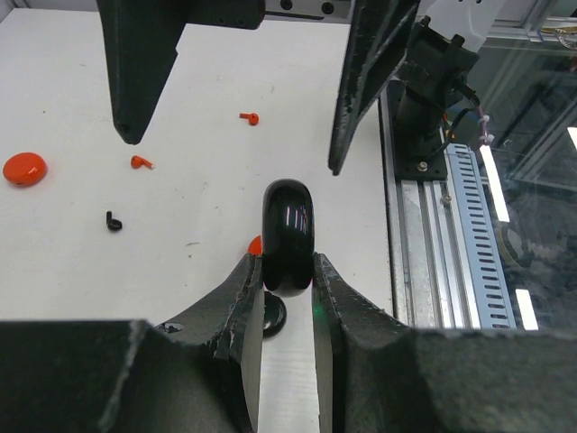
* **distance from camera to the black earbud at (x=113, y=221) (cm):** 42.7
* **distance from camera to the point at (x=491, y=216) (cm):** 44.6
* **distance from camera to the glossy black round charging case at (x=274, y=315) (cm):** 35.6
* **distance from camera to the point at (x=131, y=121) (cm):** 14.1
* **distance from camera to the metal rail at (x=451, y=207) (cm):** 45.3
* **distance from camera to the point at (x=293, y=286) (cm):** 13.3
